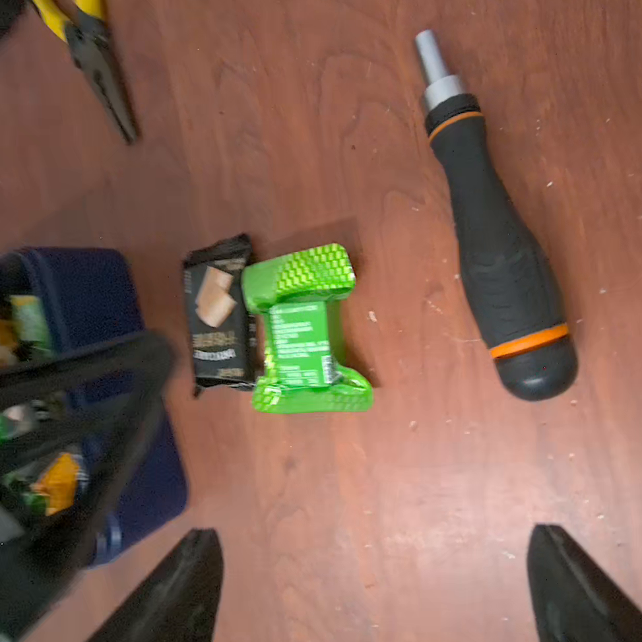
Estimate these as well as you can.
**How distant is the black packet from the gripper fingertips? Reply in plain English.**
7.5 inches away.

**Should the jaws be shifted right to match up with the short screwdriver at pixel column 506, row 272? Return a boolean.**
True

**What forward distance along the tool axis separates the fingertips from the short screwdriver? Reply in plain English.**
Roughly 3.8 inches ahead of the tips.

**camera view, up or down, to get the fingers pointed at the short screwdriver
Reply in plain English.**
Up.

